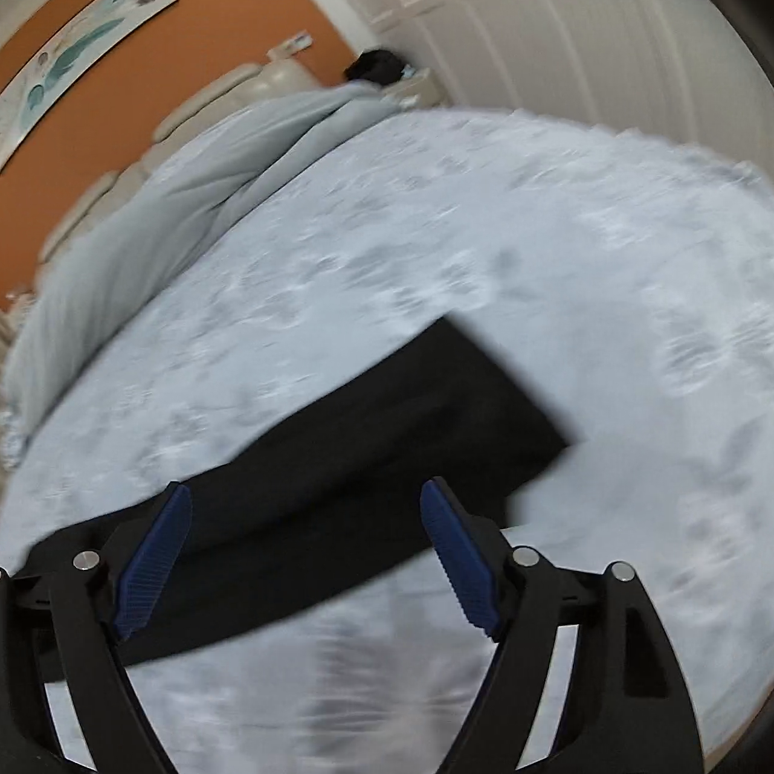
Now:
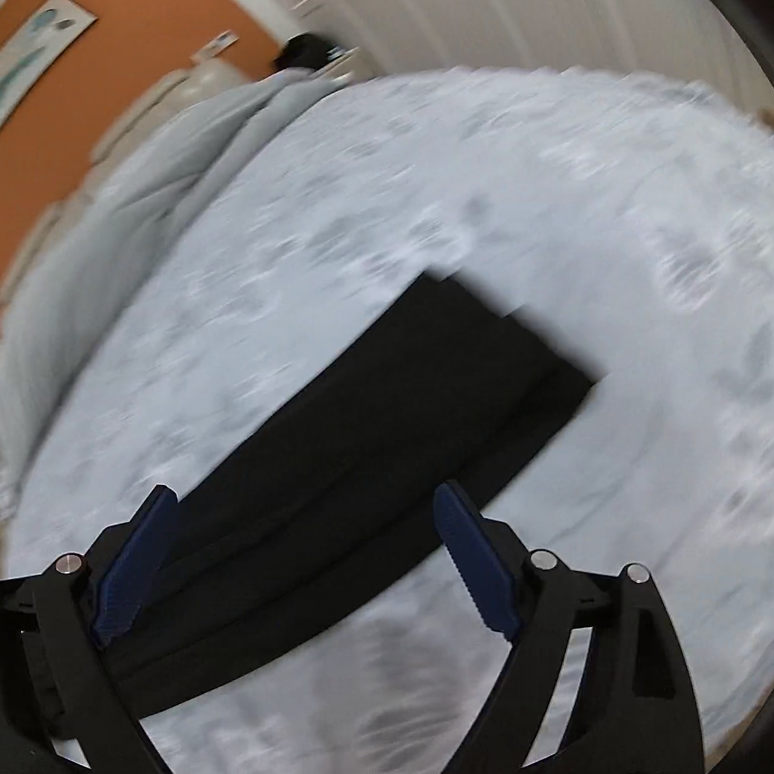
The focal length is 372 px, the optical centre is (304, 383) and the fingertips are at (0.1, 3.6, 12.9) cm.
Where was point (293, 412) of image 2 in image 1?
[303, 420]
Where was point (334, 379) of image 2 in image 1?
[345, 397]
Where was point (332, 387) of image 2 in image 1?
[341, 404]
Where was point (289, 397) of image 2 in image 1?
[302, 405]
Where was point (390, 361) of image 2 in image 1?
[398, 390]
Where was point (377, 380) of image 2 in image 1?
[382, 405]
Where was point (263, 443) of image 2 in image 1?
[271, 442]
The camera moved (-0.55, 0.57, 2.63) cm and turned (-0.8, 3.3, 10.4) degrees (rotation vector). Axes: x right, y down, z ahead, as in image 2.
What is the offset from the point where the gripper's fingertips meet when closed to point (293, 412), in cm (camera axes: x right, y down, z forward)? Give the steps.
In image 1: (303, 420)
Lens distortion: small
Corrected for the turn = (303, 420) rotated by (0.8, -3.3, -10.4) degrees = (288, 416)
Disparity in x = 288 - 293 = -5 px, too small to triangulate
Depth ≈ 26.7 cm
Right of the camera = (x - centre x) * depth / focal length = (293 - 304) * 26.7 / 372 = -0.8 cm
Down from the camera = (y - centre y) * depth / focal length = (412 - 383) * 26.7 / 372 = 2.1 cm
Offset = (right, down, depth) - fingertips = (-0.8, 2.1, 26.7) - (0.1, 3.6, 12.9) = (-0.9, -1.5, 13.8) cm
Is that point where the fingertips would close? no
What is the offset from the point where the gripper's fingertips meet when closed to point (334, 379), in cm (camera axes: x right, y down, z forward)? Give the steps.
In image 1: (345, 397)
Lens distortion: small
Corrected for the turn = (345, 397) rotated by (0.8, -3.3, -10.4) degrees = (325, 386)
Disparity in x = 325 - 334 = -9 px, too small to triangulate
Depth ≈ 25.9 cm
Right of the camera = (x - centre x) * depth / focal length = (334 - 304) * 25.9 / 372 = 2.1 cm
Down from the camera = (y - centre y) * depth / focal length = (379 - 383) * 25.9 / 372 = -0.3 cm
Offset = (right, down, depth) - fingertips = (2.1, -0.3, 25.9) - (0.1, 3.6, 12.9) = (2.0, -3.9, 13.0) cm
Is that point where the fingertips would close? no
